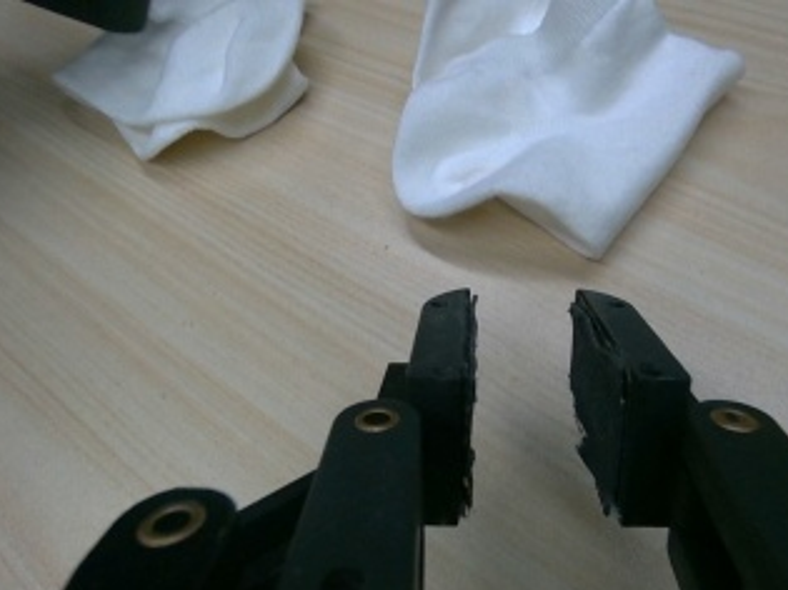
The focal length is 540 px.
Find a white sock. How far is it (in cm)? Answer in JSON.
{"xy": [561, 98], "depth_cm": 16.0}
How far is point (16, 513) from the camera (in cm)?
13.2
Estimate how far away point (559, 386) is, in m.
0.13
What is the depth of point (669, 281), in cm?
14.3
